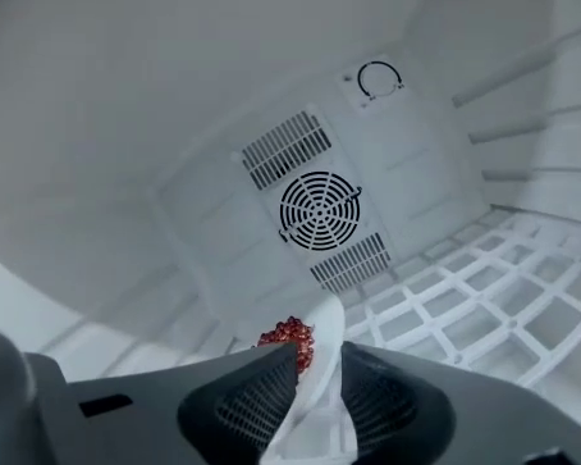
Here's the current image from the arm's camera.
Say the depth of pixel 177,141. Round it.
Approx. 18 cm.
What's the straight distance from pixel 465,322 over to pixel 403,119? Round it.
Approx. 19 cm.
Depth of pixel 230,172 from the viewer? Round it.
Approx. 20 cm.
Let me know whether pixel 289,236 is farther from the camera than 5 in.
Yep.
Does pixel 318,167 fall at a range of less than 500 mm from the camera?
Yep.
